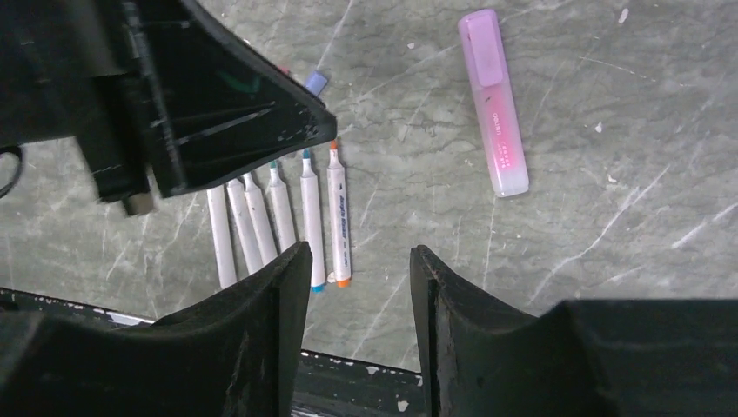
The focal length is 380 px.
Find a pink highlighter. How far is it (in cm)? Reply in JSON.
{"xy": [494, 103], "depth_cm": 23.7}
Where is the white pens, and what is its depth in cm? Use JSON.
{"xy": [278, 217], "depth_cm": 28.8}
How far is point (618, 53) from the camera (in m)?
0.232
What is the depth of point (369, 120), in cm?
26.7
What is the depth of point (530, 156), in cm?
25.6
